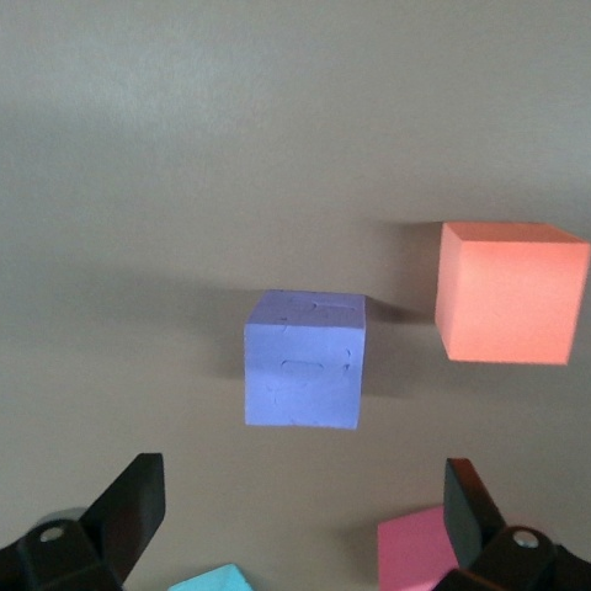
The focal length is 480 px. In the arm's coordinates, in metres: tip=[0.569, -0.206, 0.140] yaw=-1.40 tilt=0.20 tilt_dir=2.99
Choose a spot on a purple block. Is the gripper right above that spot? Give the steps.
Purple block: pixel (302, 335)
Going straight down, the gripper lands at: (325, 374)
Error right in the picture ≈ -0.011 m
Error up in the picture ≈ 0.022 m
Picture right, in the arm's axes = (cos(yaw), sin(yaw)) = (cos(-1.40), sin(-1.40)) = (0.170, -0.985)
Picture up, in the arm's axes = (-sin(yaw), cos(yaw)) = (0.985, 0.170)
Move = error right × picture right + error up × picture up = -0.011 × (0.170, -0.985) + 0.022 × (0.985, 0.170) = (0.020, 0.015) m
Target = tip + move = (0.569, -0.206) + (0.020, 0.015) = (0.589, -0.191) m
Length of the move = √(0.020² + 0.015²) = 0.025 m
Lined up (within 0.02 m)? 0.025 ≥ 0.02, so no
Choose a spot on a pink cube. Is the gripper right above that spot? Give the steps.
Pink cube: pixel (414, 547)
Going straight down, the gripper lands at: (325, 374)
Error right in the picture ≈ 0.053 m
Error up in the picture ≈ -0.141 m
Picture right, in the arm's axes = (cos(yaw), sin(yaw)) = (cos(-1.40), sin(-1.40)) = (0.170, -0.985)
Picture up, in the arm's axes = (-sin(yaw), cos(yaw)) = (0.985, 0.170)
Move = error right × picture right + error up × picture up = 0.053 × (0.170, -0.985) + (-0.141) × (0.985, 0.170) = (-0.130, -0.076) m
Target = tip + move = (0.569, -0.206) + (-0.130, -0.076) = (0.439, -0.282) m
Length of the move = √((-0.130)² + (-0.076)²) = 0.151 m
Lined up (within 0.02 m)? 0.151 ≥ 0.02, so no
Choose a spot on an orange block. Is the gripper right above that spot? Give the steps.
Orange block: pixel (510, 277)
Going straight down, the gripper lands at: (325, 374)
Error right in the picture ≈ 0.089 m
Error up in the picture ≈ 0.052 m
Picture right, in the arm's axes = (cos(yaw), sin(yaw)) = (cos(-1.40), sin(-1.40)) = (0.170, -0.985)
Picture up, in the arm's axes = (-sin(yaw), cos(yaw)) = (0.985, 0.170)
Move = error right × picture right + error up × picture up = 0.089 × (0.170, -0.985) + 0.052 × (0.985, 0.170) = (0.066, -0.079) m
Target = tip + move = (0.569, -0.206) + (0.066, -0.079) = (0.635, -0.285) m
Length of the move = √(0.066² + (-0.079)²) = 0.103 m
Lined up (within 0.02 m)? 0.103 ≥ 0.02, so no
